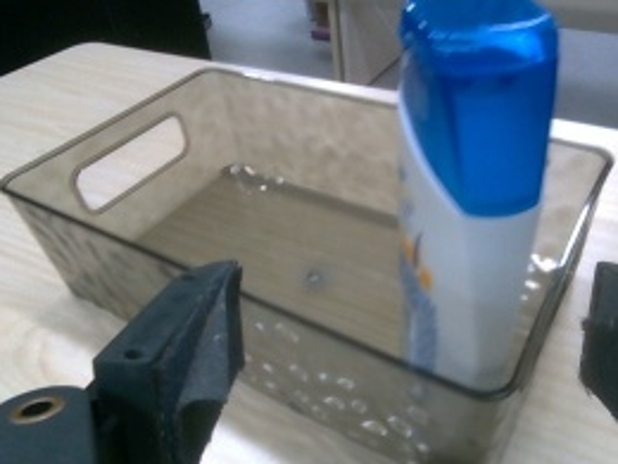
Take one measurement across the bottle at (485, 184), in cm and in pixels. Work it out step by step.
Real size ~ 3.7 cm
Edge pixels: (402, 184), (543, 184)
Size in the image = 543 - 402 = 141 px
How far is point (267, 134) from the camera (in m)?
0.36
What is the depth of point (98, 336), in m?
0.28
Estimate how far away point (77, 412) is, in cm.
6.1
